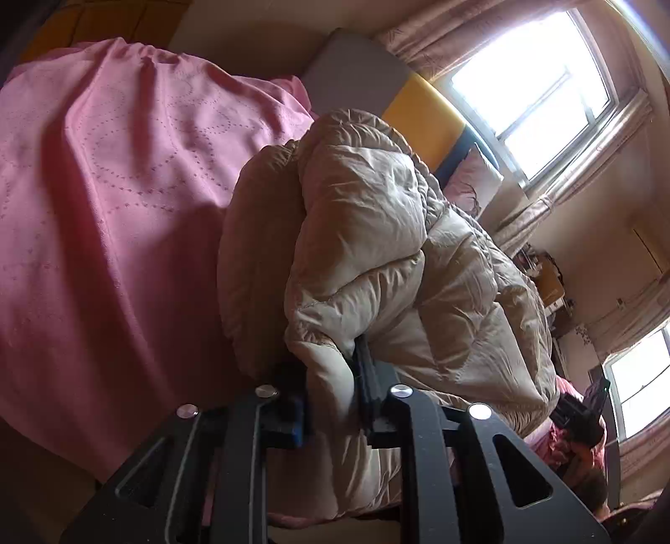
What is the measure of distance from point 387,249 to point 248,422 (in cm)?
8.2

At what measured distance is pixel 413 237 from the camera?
0.378 feet

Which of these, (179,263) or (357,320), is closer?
(357,320)

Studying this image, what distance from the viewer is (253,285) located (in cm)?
11.0

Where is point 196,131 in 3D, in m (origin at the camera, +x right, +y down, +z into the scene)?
(-0.156, -0.167, 0.229)

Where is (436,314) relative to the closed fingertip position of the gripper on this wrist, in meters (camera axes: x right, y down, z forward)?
(0.061, -0.013, 0.014)

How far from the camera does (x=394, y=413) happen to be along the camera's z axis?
7.1 cm

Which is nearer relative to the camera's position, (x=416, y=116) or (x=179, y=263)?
(x=179, y=263)

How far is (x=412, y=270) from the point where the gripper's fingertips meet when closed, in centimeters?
5.5

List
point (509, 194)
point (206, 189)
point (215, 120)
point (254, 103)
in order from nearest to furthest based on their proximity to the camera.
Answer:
point (206, 189)
point (215, 120)
point (254, 103)
point (509, 194)

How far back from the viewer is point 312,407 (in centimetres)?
7.9

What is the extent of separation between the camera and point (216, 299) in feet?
0.46

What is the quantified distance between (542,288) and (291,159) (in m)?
2.61

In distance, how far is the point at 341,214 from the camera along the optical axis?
0.307 ft

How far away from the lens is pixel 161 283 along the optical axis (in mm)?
120

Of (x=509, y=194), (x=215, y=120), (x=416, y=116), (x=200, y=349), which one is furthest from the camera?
(x=509, y=194)

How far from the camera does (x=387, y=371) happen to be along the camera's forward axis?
89 millimetres

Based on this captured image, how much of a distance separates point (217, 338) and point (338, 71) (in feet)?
3.62

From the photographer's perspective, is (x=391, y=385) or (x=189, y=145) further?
(x=189, y=145)

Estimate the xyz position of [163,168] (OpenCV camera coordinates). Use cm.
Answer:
(-13.9, -9.0, 16.3)

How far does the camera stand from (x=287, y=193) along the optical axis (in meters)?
0.12

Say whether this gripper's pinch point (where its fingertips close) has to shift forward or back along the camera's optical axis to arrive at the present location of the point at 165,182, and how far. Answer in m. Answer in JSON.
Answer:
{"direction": "forward", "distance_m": 0.028}

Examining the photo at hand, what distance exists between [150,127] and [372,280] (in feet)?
0.84

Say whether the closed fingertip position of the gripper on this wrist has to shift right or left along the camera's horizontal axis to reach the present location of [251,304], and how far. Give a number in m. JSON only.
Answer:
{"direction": "left", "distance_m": 0.036}

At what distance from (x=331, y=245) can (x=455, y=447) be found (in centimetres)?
8.1

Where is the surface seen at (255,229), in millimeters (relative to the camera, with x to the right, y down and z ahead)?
(-37, -23, 118)

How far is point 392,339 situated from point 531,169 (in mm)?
2173
